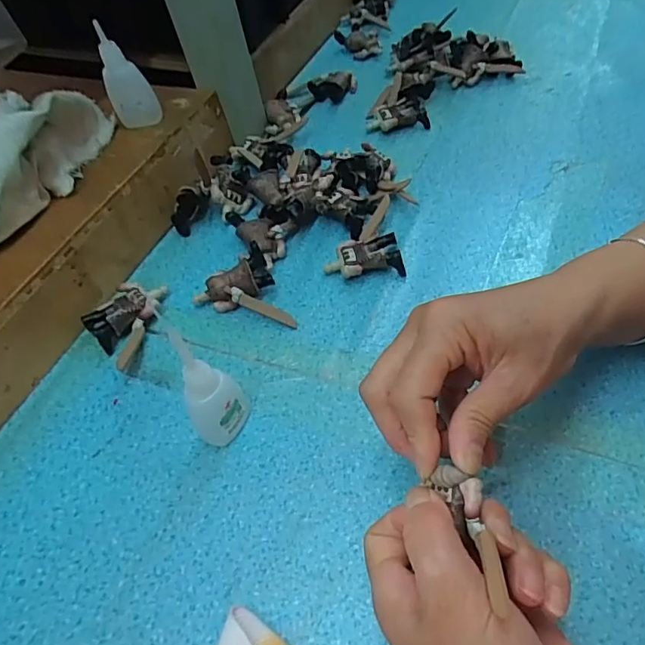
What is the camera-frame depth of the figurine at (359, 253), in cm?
39.7
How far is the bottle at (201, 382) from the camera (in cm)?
28.8
